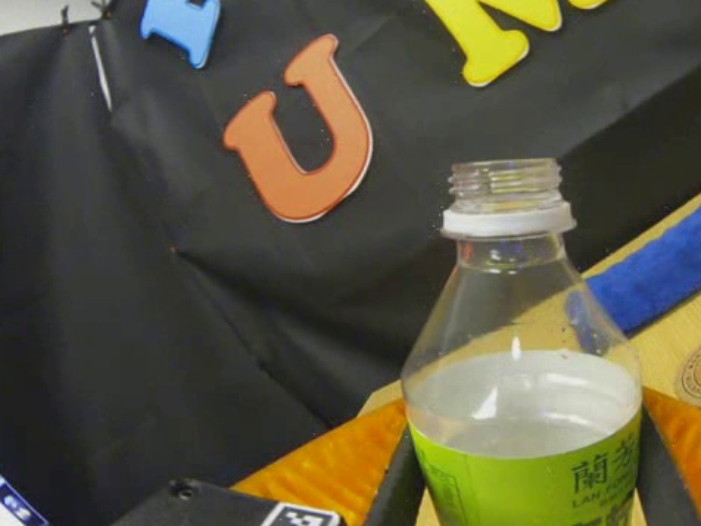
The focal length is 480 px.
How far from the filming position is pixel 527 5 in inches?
19.43

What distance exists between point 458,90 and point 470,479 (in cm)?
59.5

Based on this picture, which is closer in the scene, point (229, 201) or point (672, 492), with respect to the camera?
point (672, 492)

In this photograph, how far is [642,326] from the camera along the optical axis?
0.375 meters

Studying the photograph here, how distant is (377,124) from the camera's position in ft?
2.158

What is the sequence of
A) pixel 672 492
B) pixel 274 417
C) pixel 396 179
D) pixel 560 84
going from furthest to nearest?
pixel 274 417 → pixel 396 179 → pixel 560 84 → pixel 672 492

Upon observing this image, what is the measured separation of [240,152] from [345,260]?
29.0 centimetres

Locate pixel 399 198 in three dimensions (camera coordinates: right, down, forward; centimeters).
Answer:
(7.1, -10.6, 67.1)

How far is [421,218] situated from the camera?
663 millimetres

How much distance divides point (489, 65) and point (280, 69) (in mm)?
368

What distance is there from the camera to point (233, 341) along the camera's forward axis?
85.7cm

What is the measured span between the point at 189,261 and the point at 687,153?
2.863ft

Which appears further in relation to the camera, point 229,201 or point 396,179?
point 229,201

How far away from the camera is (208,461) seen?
72.7 centimetres

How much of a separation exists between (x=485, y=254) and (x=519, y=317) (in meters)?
0.017

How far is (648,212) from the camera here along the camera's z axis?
20.47 inches

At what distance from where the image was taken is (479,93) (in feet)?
1.862

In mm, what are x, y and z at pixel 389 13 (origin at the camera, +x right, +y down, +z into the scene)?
(31, -409, 600)

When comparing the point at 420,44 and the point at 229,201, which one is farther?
the point at 229,201

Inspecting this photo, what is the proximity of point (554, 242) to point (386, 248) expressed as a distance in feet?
2.007

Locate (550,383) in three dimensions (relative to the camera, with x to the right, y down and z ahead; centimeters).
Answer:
(4.0, 3.0, 9.0)

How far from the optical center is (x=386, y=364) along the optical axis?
812mm

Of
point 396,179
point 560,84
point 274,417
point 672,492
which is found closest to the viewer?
point 672,492
